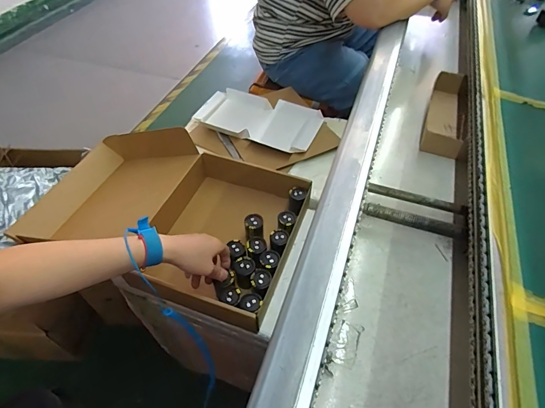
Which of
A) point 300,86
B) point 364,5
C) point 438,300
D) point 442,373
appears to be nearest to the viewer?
point 442,373

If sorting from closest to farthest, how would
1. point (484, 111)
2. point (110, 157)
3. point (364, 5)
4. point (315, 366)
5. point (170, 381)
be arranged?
point (315, 366)
point (484, 111)
point (364, 5)
point (110, 157)
point (170, 381)

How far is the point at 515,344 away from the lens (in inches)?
12.26

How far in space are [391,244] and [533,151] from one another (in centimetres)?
22.8

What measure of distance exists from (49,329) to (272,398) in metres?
0.814

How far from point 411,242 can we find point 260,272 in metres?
0.240

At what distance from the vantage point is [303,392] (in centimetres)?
29.0

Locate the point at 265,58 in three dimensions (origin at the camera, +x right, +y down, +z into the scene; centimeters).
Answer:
(-2.0, -44.2, 105.3)

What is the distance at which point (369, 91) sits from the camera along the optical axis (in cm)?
58.0

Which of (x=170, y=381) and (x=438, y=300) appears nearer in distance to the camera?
(x=438, y=300)

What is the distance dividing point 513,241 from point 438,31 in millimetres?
912

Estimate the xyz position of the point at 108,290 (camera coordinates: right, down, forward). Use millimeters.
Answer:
(-443, 235, 943)

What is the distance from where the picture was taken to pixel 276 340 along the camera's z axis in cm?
31.5

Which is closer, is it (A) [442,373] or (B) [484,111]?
(A) [442,373]

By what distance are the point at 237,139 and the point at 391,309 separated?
0.544 metres

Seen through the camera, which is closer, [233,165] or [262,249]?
[262,249]

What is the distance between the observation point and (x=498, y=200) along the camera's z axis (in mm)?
426

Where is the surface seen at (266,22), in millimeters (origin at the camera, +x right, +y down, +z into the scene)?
(-18, -522, 1002)

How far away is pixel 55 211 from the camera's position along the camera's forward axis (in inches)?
29.53

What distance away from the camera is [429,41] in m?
1.017

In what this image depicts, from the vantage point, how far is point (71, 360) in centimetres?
99.0

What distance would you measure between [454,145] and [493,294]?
35.1cm

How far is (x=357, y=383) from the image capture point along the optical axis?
39.7cm
